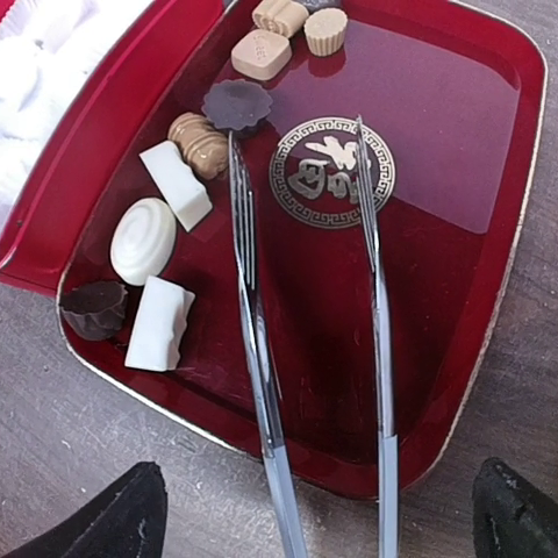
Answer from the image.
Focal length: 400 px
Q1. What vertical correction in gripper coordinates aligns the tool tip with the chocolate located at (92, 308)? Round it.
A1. The TCP, moving up or down in the tool frame to center on the chocolate located at (92, 308), needs to go 2 cm up.

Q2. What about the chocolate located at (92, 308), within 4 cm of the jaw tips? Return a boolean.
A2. false

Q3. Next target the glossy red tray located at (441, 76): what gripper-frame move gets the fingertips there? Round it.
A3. The fingertips need to go 7 cm right, 11 cm up and 14 cm forward.

